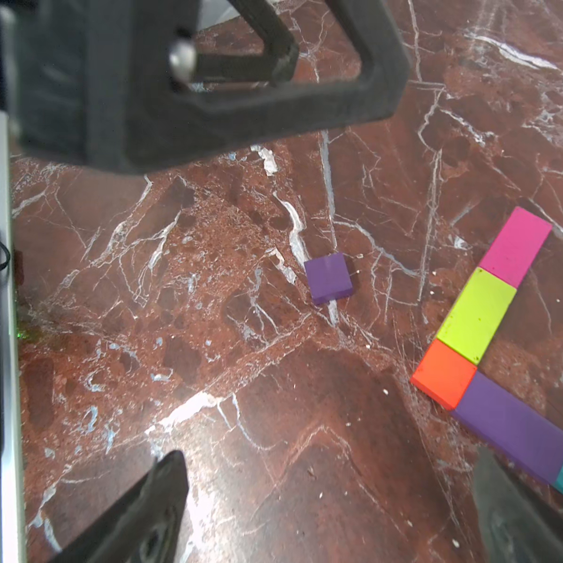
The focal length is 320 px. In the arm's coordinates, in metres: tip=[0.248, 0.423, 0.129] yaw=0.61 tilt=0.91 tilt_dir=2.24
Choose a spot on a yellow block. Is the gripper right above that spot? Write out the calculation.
Yellow block: pixel (471, 323)
Where the gripper would land: (342, 454)
Offset right in the picture ≈ 0.087 m
Offset up in the picture ≈ 0.074 m
Picture right, in the arm's axes = (cos(yaw), sin(yaw)) = (cos(0.61), sin(0.61)) = (0.820, 0.573)
Picture up, in the arm's axes = (-sin(yaw), cos(yaw)) = (-0.573, 0.820)
Move = offset right × picture right + offset up × picture up = 0.087 × (0.820, 0.573) + 0.074 × (-0.573, 0.820) = (0.029, 0.111) m
Goal = tip + move = (0.248, 0.423) + (0.029, 0.111) = (0.277, 0.534) m
Length of the move = √(0.029² + 0.111²) = 0.115 m
Lined up (within 0.02 m)? 0.115 ≥ 0.02, so no
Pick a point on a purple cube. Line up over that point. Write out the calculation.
Purple cube: pixel (327, 270)
Where the gripper would land: (342, 454)
Offset right in the picture ≈ -0.009 m
Offset up in the picture ≈ 0.113 m
Picture right, in the arm's axes = (cos(yaw), sin(yaw)) = (cos(0.61), sin(0.61)) = (0.820, 0.573)
Picture up, in the arm's axes = (-sin(yaw), cos(yaw)) = (-0.573, 0.820)
Move = offset right × picture right + offset up × picture up = -0.009 × (0.820, 0.573) + 0.113 × (-0.573, 0.820) = (-0.072, 0.088) m
Goal = tip + move = (0.248, 0.423) + (-0.072, 0.088) = (0.176, 0.511) m
Length of the move = √((-0.072)² + 0.088²) = 0.114 m
Lined up to begin with (within 0.02 m)? 0.114 ≥ 0.02, so no
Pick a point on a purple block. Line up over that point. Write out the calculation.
Purple block: pixel (496, 415)
Where the gripper would land: (342, 454)
Offset right in the picture ≈ 0.093 m
Offset up in the picture ≈ 0.021 m
Picture right, in the arm's axes = (cos(yaw), sin(yaw)) = (cos(0.61), sin(0.61)) = (0.820, 0.573)
Picture up, in the arm's axes = (-sin(yaw), cos(yaw)) = (-0.573, 0.820)
Move = offset right × picture right + offset up × picture up = 0.093 × (0.820, 0.573) + 0.021 × (-0.573, 0.820) = (0.064, 0.071) m
Goal = tip + move = (0.248, 0.423) + (0.064, 0.071) = (0.312, 0.494) m
Length of the move = √(0.064² + 0.071²) = 0.096 m
Lined up to begin with (within 0.02 m)? 0.096 ≥ 0.02, so no
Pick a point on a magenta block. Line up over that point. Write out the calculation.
Magenta block: pixel (512, 253)
Where the gripper would land: (342, 454)
Offset right in the picture ≈ 0.124 m
Offset up in the picture ≈ 0.123 m
Picture right, in the arm's axes = (cos(yaw), sin(yaw)) = (cos(0.61), sin(0.61)) = (0.820, 0.573)
Picture up, in the arm's axes = (-sin(yaw), cos(yaw)) = (-0.573, 0.820)
Move = offset right × picture right + offset up × picture up = 0.124 × (0.820, 0.573) + 0.123 × (-0.573, 0.820) = (0.031, 0.172) m
Goal = tip + move = (0.248, 0.423) + (0.031, 0.172) = (0.279, 0.595) m
Length of the move = √(0.031² + 0.172²) = 0.175 m
Lined up to begin with (within 0.02 m)? 0.175 ≥ 0.02, so no
